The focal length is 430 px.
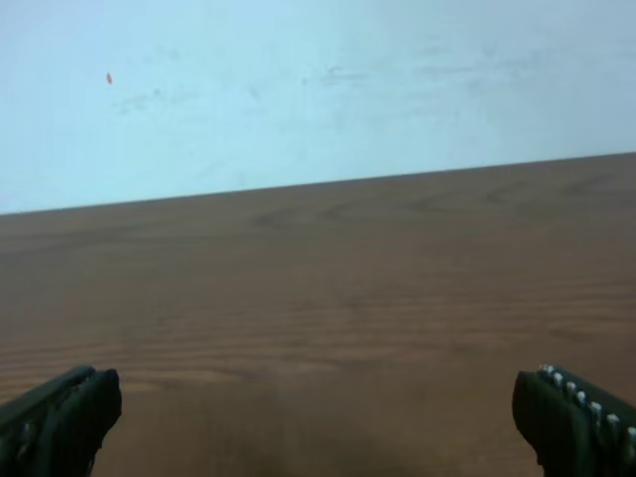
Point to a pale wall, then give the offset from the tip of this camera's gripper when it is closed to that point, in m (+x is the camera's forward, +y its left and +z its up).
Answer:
(289, 80), offset (0.455, 0.036, 0.236)

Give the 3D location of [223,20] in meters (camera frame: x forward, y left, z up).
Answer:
(0.514, 0.113, 0.261)

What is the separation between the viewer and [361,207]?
1.788ft

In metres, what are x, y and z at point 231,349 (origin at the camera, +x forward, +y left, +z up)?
(0.346, 0.069, -0.089)

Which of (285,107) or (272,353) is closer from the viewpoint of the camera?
(272,353)

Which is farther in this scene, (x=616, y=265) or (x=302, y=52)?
(x=302, y=52)

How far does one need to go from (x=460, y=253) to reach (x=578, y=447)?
37.6 cm

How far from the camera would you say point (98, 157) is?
0.579 metres

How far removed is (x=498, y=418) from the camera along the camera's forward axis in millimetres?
275

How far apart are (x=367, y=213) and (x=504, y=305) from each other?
0.685 ft

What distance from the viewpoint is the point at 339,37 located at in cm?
53.1

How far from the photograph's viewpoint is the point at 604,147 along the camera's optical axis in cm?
62.9

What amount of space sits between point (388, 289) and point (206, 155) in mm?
331

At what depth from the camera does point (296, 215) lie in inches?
21.23

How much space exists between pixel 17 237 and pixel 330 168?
41.3cm

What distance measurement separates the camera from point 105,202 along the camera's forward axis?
60.9 centimetres

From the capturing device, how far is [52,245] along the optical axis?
1.690 ft

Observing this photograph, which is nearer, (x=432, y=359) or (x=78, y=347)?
(x=432, y=359)
